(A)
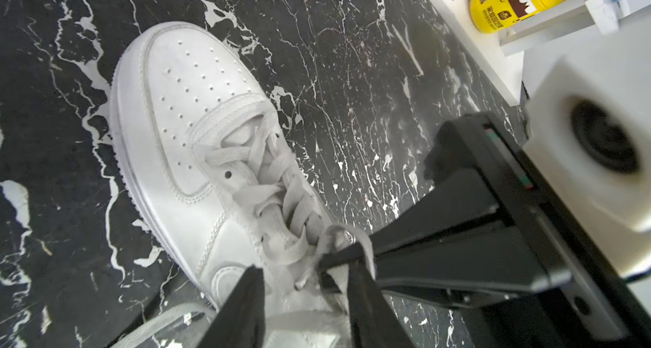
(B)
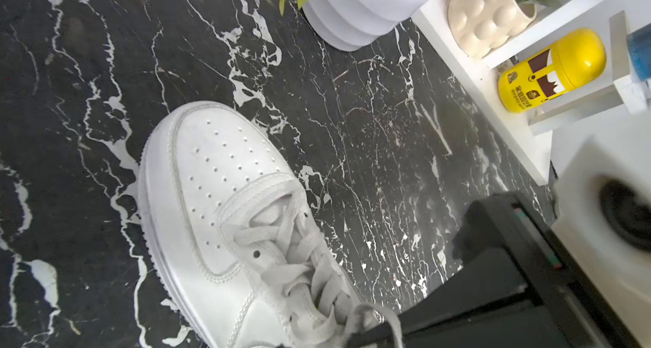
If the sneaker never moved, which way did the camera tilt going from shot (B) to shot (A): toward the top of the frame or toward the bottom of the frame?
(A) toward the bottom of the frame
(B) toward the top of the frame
(A)
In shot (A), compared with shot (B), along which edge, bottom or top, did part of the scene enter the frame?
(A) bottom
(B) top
(A)
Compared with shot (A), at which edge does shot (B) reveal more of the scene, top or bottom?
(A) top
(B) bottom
(A)
